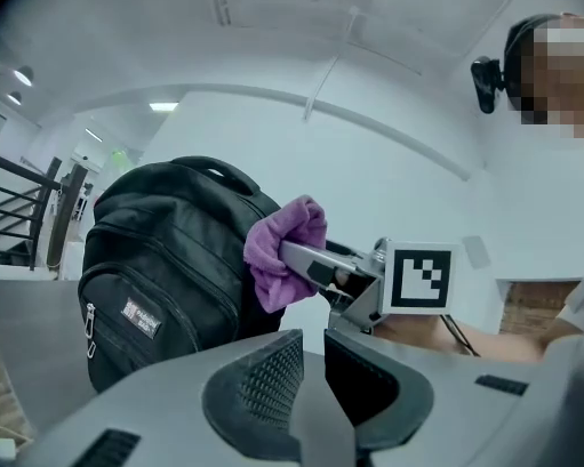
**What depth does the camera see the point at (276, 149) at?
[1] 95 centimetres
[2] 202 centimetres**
[1] 95 centimetres

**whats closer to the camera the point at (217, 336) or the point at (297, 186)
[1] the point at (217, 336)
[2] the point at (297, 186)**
[1] the point at (217, 336)

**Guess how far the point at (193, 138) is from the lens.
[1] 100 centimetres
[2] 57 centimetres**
[1] 100 centimetres

